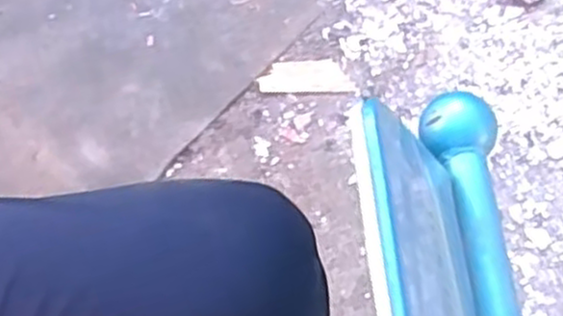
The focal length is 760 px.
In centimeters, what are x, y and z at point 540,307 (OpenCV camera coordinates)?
(36.4, 21.0, 105.7)

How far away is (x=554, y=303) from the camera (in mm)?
1058

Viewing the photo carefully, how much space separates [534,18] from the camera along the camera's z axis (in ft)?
4.104

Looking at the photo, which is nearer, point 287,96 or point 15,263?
point 15,263

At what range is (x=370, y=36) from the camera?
50.23 inches

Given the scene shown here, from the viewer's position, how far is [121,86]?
124.7 cm

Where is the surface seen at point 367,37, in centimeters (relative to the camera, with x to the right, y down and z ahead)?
(14.4, -20.4, 127.4)

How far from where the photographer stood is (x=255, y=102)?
1236 millimetres

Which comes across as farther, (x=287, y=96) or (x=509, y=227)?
(x=287, y=96)

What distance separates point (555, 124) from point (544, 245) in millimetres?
200

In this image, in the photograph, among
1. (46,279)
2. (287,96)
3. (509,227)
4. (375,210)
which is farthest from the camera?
(287,96)

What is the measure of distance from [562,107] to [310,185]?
419mm

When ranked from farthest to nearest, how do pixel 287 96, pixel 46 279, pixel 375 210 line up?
pixel 287 96 → pixel 46 279 → pixel 375 210

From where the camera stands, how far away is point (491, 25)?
126.0 centimetres

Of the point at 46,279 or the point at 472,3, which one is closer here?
the point at 46,279

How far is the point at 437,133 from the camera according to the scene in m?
0.553

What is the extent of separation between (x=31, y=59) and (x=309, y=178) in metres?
0.512

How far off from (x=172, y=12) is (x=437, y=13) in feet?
1.492

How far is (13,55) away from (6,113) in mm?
113

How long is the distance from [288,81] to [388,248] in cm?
95.0

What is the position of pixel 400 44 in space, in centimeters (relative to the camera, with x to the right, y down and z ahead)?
(20.0, -19.0, 126.6)

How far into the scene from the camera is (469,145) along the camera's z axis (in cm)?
54.6

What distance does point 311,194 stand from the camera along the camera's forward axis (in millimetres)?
1163
